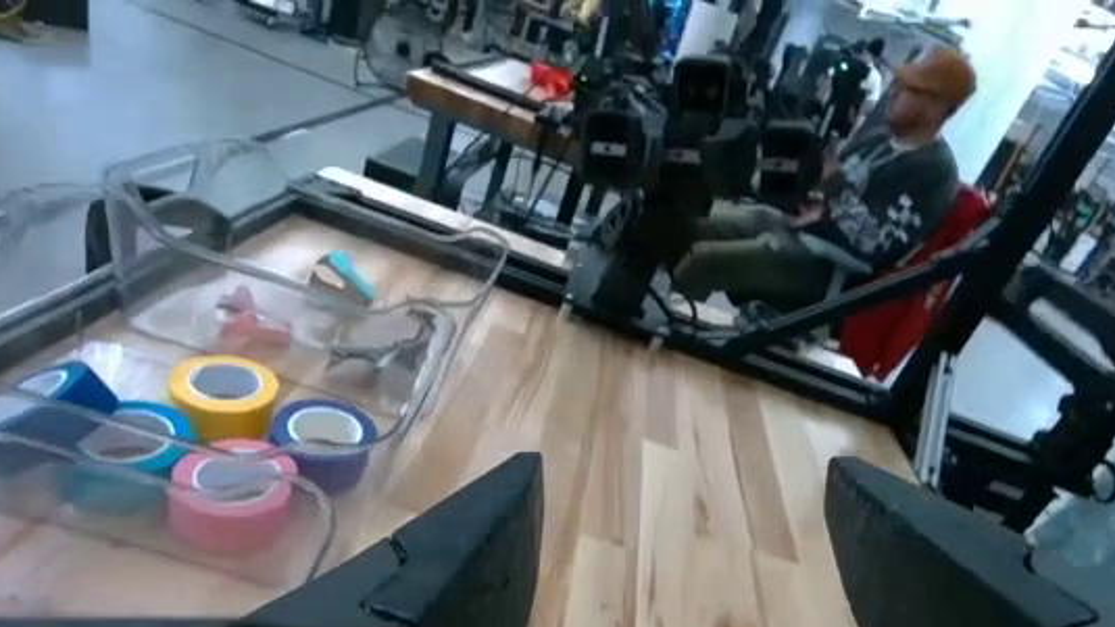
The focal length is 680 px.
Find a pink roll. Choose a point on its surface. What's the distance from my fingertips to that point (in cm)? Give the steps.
Where the fingertips would meet: at (690, 498), depth ≈ 11.0 cm
Pink roll: at (228, 521), depth ≈ 34.8 cm
Ahead = object depth - fingertip depth = 34.8 - 11.0 = 23.8 cm
Right of the fingertips ≈ -21.8 cm
Down from the fingertips ≈ 5.4 cm
Distance = √(ahead² + right² + down²) = √(23.8² + (-21.8)² + 5.4²) = 32.7 cm
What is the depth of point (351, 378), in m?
0.522
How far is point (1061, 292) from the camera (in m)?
0.861
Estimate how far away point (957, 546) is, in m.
0.074
